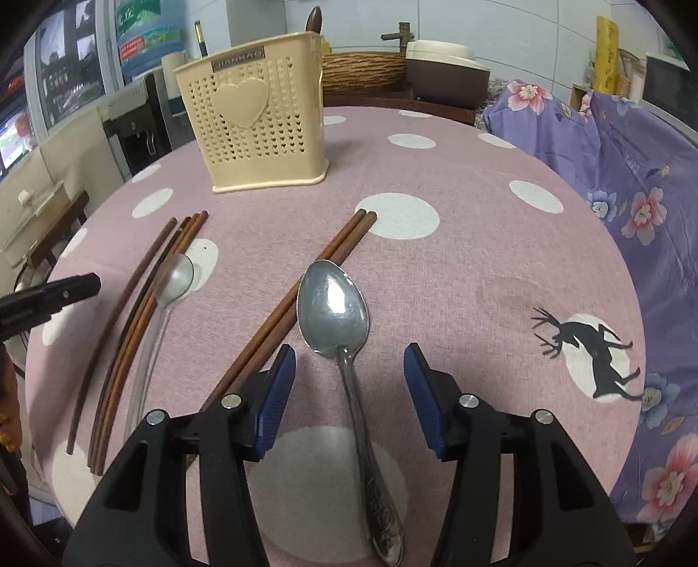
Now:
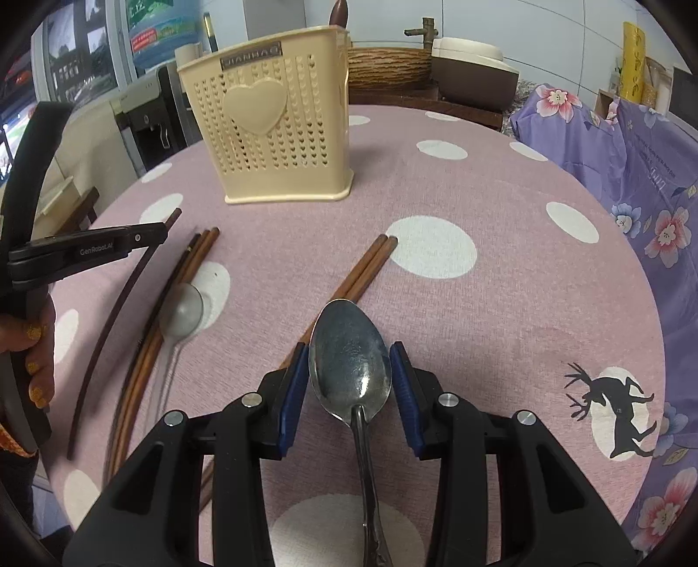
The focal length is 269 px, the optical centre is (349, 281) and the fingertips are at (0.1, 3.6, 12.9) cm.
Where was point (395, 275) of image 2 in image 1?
[364, 238]
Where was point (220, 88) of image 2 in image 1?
[211, 87]
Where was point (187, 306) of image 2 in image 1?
[179, 272]
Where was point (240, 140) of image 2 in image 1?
[227, 133]
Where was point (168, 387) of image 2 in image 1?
[159, 343]
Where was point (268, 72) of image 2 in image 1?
[253, 72]
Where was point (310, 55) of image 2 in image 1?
[289, 57]
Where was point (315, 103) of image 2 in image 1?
[292, 98]
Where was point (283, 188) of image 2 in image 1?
[265, 175]
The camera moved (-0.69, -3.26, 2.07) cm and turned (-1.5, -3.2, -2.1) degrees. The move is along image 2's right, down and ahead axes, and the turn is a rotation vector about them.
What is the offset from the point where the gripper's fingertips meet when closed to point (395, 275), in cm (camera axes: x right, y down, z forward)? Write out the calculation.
Match in image 1: (364, 238)
Lens distortion: small
Without the rotation = (364, 238) rotated by (1.5, 3.2, 2.1) degrees = (381, 231)
Shift in y = 231 - 275 = -44 px
Pixels from centre = 231 - 281 = -50 px
Depth = (focal length * move down - pixels from centre * move ahead) / shift = (269 * (-3.26) - (-50) * 2.07) / (-44) = (-876.94 - (-103.5)) / (-44) = -773.44 / (-44) = 17.6 cm
Right of the camera = (x - centre x) * depth / focal length = (395 - 349) * 17.6 / 269 = 3.0 cm
Down from the camera = (y - centre y) * depth / focal length = (275 - 281) * 17.6 / 269 = -0.4 cm
From the fingertips = (right, down, depth) - fingertips = (3.0, -0.4, 17.6) - (0.1, 3.6, 12.9) = (2.9, -4.0, 4.7) cm
Between the fingers? no
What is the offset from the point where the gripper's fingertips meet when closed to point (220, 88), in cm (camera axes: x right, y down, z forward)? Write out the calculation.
Match in image 1: (211, 87)
Lens distortion: too large to triangulate
Estimated depth ≈ 15.6 cm
Right of the camera ≈ -10.4 cm
Down from the camera ≈ -15.6 cm
From the fingertips = (right, down, depth) - fingertips = (-10.4, -15.6, 15.6) - (0.1, 3.6, 12.9) = (-10.5, -19.2, 2.7) cm
Between the fingers? no
